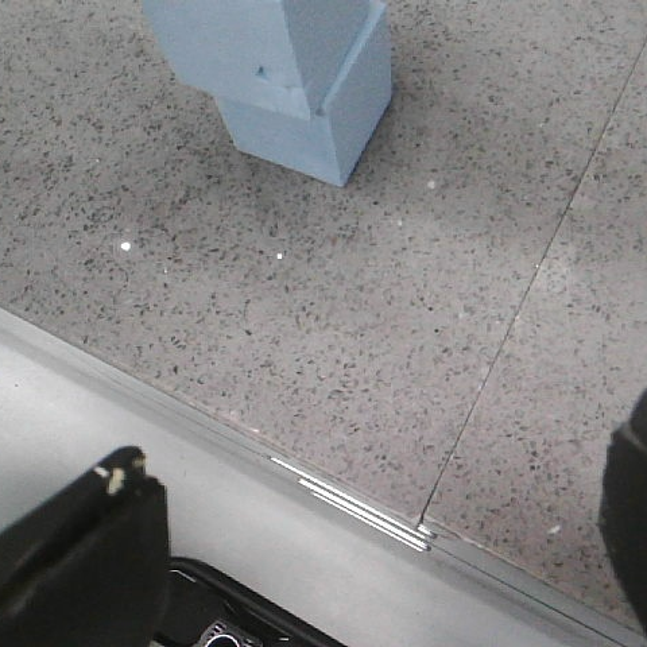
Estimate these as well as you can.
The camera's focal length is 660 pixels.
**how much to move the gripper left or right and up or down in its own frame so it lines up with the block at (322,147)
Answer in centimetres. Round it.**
left by 2cm, up by 3cm

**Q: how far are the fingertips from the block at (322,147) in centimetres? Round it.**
approximately 20cm

